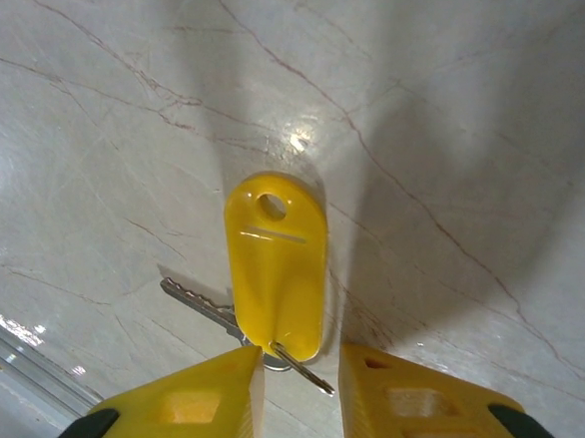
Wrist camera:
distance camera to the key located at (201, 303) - 4.1 inches
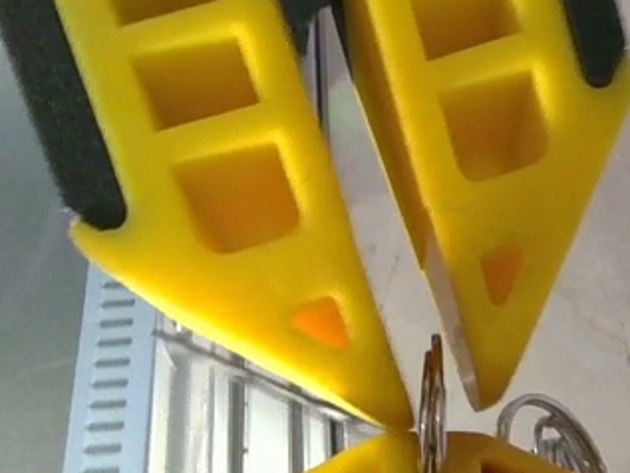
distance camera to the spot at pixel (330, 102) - 19.0 inches
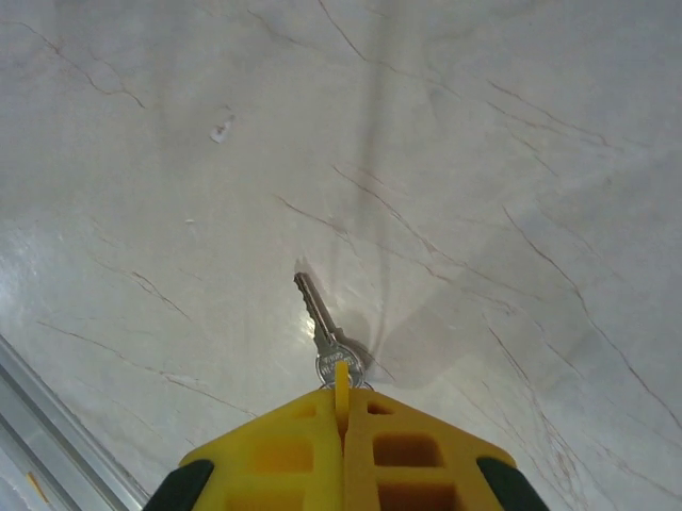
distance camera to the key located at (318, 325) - 5.5 inches
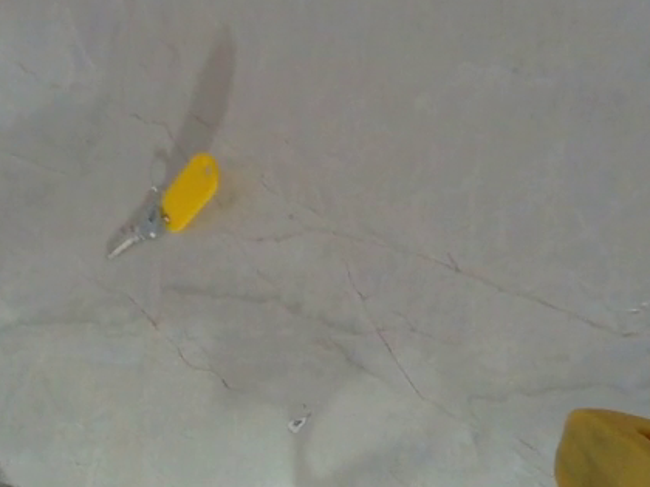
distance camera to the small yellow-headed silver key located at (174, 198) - 11.5 inches
